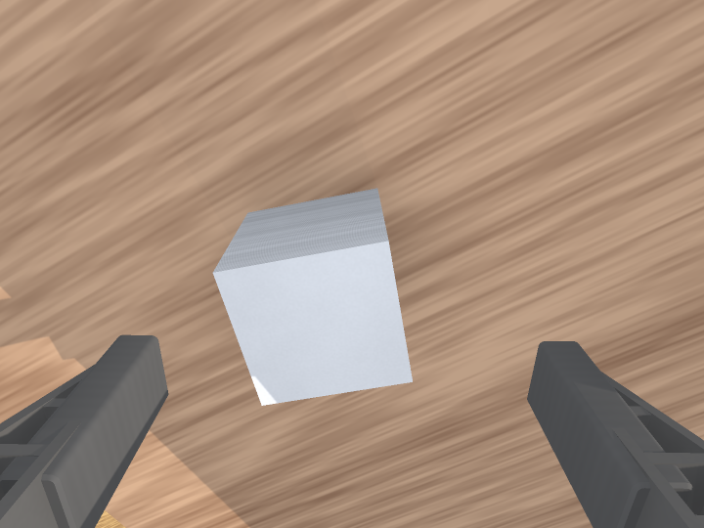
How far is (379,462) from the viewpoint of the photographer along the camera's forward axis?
198mm

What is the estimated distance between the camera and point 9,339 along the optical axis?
0.17m

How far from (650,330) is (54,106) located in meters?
0.21

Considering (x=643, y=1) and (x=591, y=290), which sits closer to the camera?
(x=643, y=1)

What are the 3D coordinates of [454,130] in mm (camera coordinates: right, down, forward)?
(31, -40, 136)

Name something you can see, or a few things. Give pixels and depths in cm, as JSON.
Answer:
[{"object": "block", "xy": [315, 298], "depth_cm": 11.2}]

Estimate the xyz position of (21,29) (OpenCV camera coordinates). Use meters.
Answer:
(-0.090, -0.064, 0.124)

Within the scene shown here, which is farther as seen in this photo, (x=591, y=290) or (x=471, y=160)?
(x=591, y=290)

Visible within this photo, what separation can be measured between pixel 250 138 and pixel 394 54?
0.05 metres

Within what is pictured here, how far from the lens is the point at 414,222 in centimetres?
14.9

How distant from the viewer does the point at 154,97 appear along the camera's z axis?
0.13 meters

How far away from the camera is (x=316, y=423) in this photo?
18.8 cm

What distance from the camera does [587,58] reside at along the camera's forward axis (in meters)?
0.13

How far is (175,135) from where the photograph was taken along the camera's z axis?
13.6 centimetres

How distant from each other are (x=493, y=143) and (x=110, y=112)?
0.12 meters

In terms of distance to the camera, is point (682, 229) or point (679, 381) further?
point (679, 381)

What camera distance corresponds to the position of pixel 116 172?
0.14m

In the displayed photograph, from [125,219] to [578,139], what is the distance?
14.5 cm
